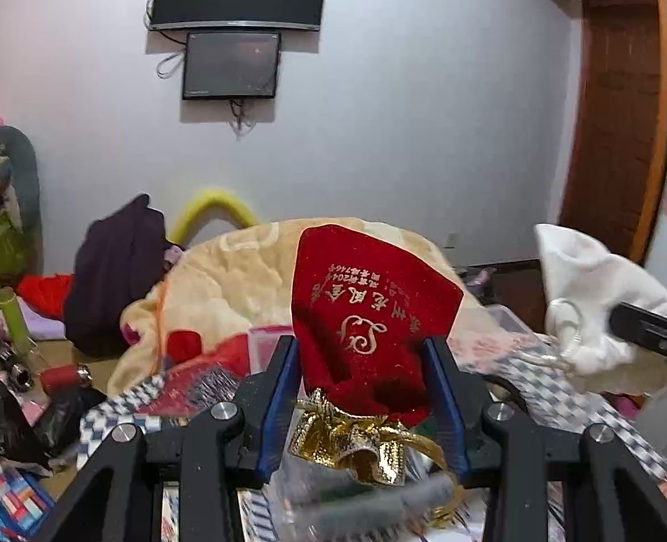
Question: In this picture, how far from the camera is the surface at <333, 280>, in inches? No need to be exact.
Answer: It's 5 in away.

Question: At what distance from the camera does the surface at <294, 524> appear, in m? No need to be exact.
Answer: Close to 0.15 m.

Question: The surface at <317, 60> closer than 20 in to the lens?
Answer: no

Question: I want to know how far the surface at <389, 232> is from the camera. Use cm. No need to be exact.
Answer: I'd estimate 94 cm.

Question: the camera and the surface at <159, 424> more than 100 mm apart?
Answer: yes

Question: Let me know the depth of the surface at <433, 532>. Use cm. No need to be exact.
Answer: 20 cm from the camera.

